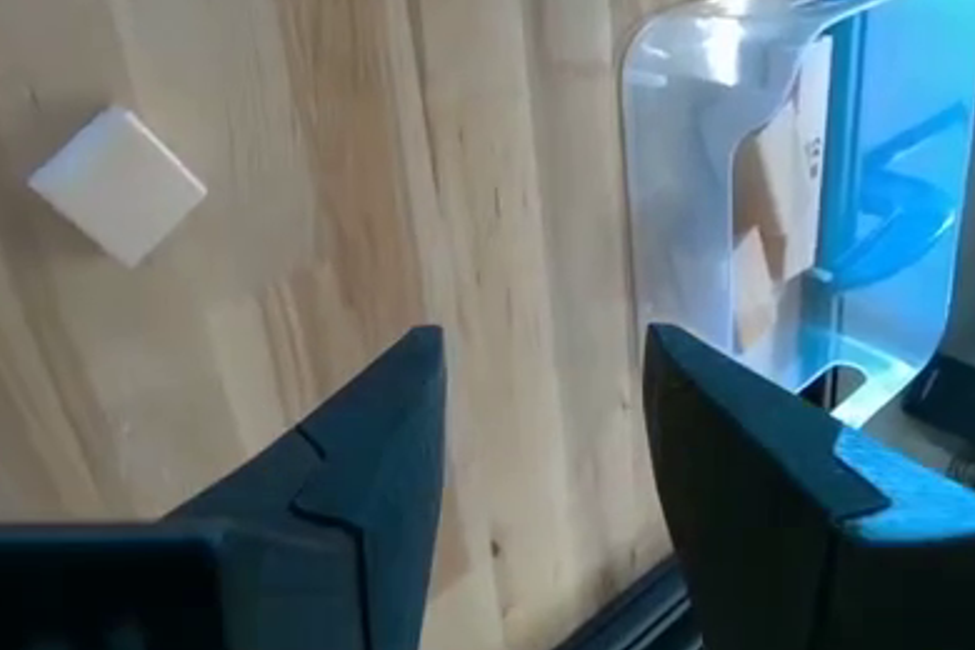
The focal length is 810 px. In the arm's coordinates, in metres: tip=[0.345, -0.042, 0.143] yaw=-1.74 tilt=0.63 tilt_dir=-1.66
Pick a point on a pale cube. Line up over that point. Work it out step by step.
Pale cube: at (118, 183)
Going straight down, the gripper lands at: (192, 147)
Error right in the image ≈ -0.024 m
Error up in the image ≈ -0.004 m
Image right, in the arm's axes = (cos(yaw), sin(yaw)) = (cos(-1.74), sin(-1.74)) = (-0.168, -0.986)
Image up, in the arm's axes = (-sin(yaw), cos(yaw)) = (0.986, -0.168)
Move = error right * image right + error up * image up = -0.024 * (-0.168, -0.986) + (-0.004) * (0.986, -0.168) = (0.000, 0.024) m
New position = tip + move = (0.345, -0.042) + (0.000, 0.024) = (0.345, -0.018) m
Length of the move = sqrt(0.000^2 + 0.024^2) = 0.024 m
Lined up before moving (within 0.02 m)? 0.024 >= 0.02, so no
